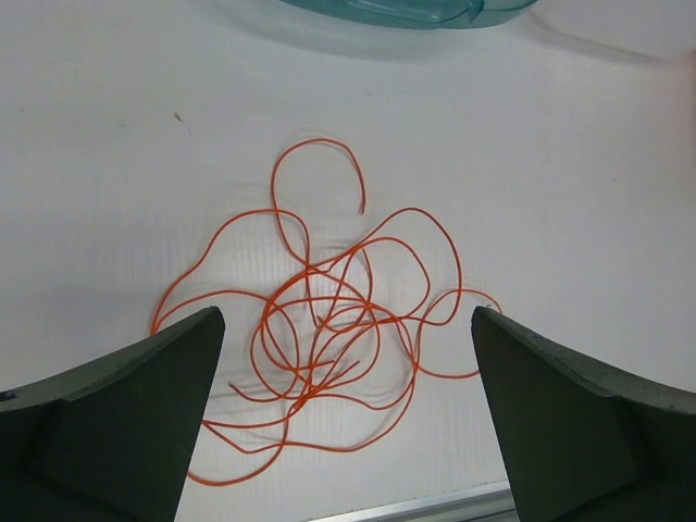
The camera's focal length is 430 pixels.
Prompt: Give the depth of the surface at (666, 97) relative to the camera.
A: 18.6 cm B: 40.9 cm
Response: B

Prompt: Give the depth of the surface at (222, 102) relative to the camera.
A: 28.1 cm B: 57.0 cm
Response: A

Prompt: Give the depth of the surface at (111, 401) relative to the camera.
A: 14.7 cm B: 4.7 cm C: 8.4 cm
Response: C

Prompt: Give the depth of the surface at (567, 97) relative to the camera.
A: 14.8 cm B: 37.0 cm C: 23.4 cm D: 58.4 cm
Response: B

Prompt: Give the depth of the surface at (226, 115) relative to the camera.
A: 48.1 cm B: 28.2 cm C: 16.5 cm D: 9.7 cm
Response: B

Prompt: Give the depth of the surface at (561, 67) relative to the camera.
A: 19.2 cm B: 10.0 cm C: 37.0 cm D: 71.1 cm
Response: C

